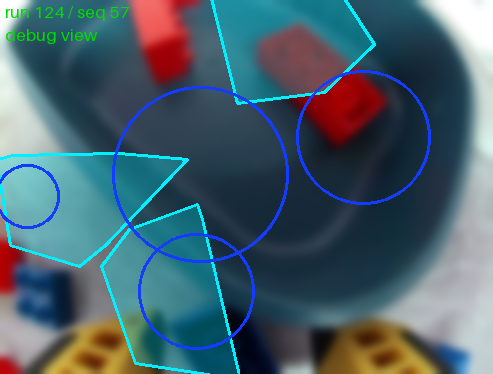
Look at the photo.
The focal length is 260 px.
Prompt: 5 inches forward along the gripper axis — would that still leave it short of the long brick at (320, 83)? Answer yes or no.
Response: No.

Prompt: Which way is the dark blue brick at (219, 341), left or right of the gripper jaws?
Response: Left.

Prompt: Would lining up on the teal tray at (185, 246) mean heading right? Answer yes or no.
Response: No.

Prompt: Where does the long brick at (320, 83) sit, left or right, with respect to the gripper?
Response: Right.

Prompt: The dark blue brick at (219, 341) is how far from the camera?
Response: Around 3.5 inches.

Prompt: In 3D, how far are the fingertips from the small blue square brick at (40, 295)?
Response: Around 4.0 inches.

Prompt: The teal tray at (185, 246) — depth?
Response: Around 2.0 inches.

